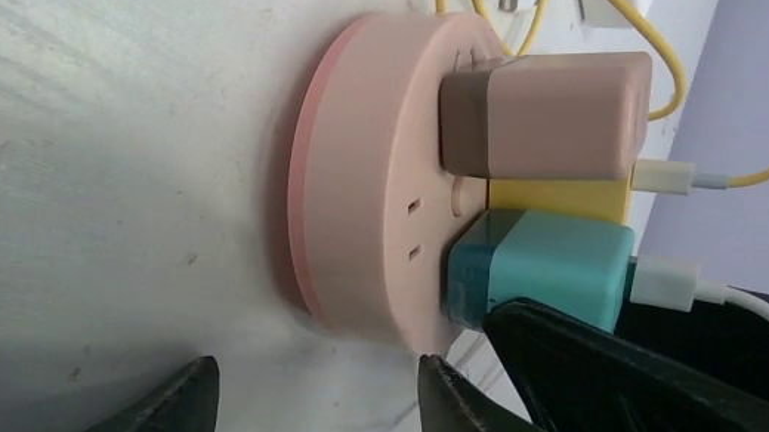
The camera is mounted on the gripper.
Dragging a cursor across the photo from the right edge to the left edge, which would it pass first, the teal plug or the pink charger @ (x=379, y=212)? the teal plug
To push the teal plug toward the pink charger, which side of the teal plug does my hand go on, left or right, from the camera's view? right
